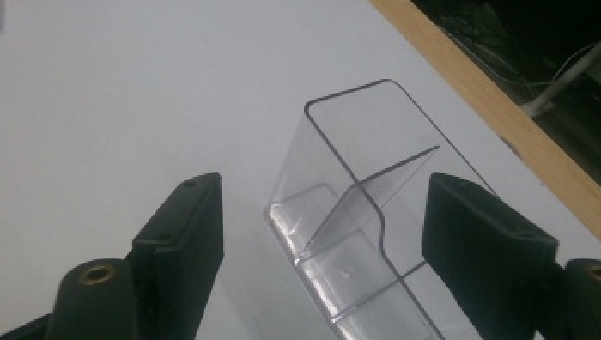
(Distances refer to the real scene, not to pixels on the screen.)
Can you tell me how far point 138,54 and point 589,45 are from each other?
1761 mm

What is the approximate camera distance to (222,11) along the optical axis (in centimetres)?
35.2

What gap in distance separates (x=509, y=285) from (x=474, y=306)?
12 mm

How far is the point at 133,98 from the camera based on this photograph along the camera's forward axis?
0.267 metres

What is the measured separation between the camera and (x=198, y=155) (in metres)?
0.257

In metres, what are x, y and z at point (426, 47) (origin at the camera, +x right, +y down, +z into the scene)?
(0.148, -0.145, 0.448)

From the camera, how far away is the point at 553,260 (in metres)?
0.070

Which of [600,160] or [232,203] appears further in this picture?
[600,160]

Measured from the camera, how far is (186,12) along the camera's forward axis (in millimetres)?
336

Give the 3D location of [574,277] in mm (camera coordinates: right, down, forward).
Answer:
(46, 18, 65)

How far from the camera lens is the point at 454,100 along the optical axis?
0.378m

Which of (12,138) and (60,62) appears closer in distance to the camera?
(12,138)

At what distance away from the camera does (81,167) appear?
0.227m

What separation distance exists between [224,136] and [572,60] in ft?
5.711

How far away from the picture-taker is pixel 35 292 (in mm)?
183

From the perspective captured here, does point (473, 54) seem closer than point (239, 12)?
No
